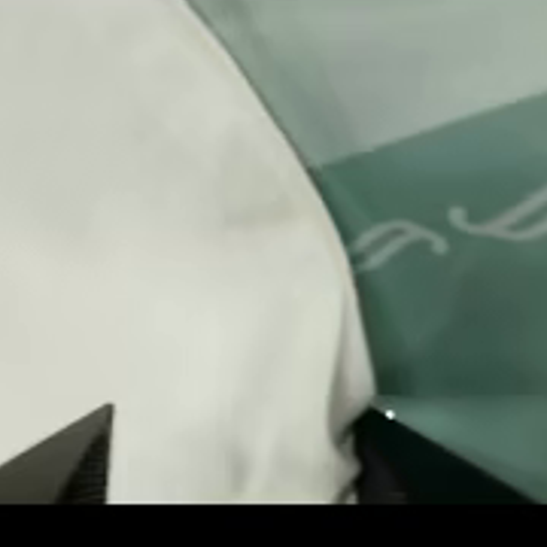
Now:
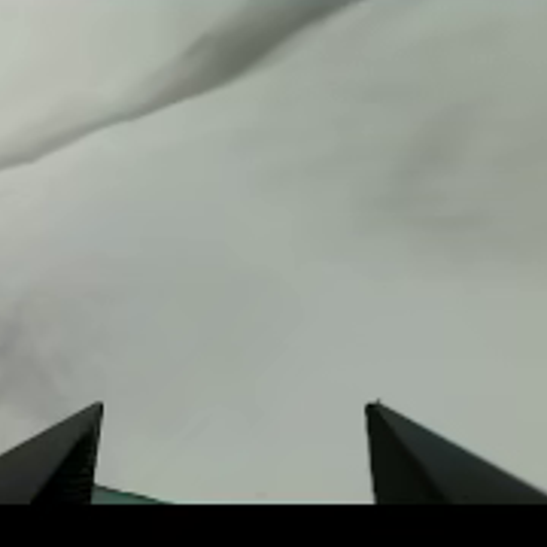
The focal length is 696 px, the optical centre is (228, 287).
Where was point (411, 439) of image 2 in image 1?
on the gripper
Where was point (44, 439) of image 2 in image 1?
on the gripper
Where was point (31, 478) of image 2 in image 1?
on the gripper
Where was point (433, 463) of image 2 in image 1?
on the gripper
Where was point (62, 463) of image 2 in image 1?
on the gripper
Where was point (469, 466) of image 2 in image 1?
on the gripper
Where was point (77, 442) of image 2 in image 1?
on the gripper
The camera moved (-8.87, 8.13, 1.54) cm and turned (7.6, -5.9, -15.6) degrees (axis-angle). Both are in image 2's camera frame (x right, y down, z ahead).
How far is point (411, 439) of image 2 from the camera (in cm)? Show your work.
In image 1: it moves with the camera, so can't triangulate
Depth by eye ≈ 16.7 cm
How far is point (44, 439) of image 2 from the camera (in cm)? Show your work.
In image 1: it moves with the camera, so can't triangulate
Depth by eye ≈ 16.5 cm
